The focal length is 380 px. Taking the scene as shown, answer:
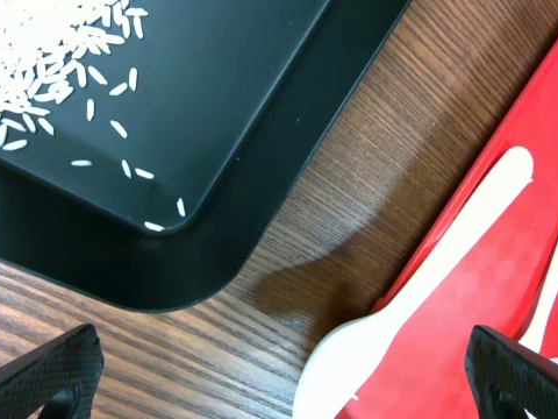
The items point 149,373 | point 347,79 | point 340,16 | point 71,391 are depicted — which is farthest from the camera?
point 149,373

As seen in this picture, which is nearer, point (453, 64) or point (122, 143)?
point (122, 143)

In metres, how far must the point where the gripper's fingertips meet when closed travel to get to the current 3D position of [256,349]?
0.080

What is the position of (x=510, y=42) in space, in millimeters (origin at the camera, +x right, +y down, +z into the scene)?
(104, -75, 165)

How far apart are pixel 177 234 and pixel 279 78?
0.227 feet

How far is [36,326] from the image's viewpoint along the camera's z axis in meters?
0.140

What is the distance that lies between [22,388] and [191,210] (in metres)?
0.082

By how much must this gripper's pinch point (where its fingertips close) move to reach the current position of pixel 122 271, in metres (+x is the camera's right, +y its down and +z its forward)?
(-0.049, -0.015, 0.021)

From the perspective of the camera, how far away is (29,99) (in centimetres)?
12.0

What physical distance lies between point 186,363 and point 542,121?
0.200 m

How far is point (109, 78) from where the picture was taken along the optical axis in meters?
0.125

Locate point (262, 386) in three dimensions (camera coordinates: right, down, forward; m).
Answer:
(-0.008, 0.082, 0.175)

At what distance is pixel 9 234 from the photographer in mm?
101

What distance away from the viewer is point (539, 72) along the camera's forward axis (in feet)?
0.561

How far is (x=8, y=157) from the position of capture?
12.2 centimetres

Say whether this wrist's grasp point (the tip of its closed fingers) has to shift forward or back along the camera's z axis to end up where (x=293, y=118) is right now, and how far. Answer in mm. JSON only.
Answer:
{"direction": "forward", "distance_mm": 26}

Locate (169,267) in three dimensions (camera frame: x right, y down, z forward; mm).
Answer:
(-36, 19, 125)

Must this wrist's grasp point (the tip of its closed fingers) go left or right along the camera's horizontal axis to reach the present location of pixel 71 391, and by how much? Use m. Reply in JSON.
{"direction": "left", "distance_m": 0.047}

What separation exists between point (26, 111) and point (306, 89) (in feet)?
0.294

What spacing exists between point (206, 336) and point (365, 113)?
115 millimetres

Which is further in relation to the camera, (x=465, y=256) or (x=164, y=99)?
(x=465, y=256)

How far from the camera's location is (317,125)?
0.107 meters

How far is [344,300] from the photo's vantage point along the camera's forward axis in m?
0.175

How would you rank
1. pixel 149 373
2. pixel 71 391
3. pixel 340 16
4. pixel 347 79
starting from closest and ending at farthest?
pixel 71 391 < pixel 347 79 < pixel 340 16 < pixel 149 373

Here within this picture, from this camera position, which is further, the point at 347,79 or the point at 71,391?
the point at 347,79

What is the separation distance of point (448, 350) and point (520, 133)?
11.8 centimetres

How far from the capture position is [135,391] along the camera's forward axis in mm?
158
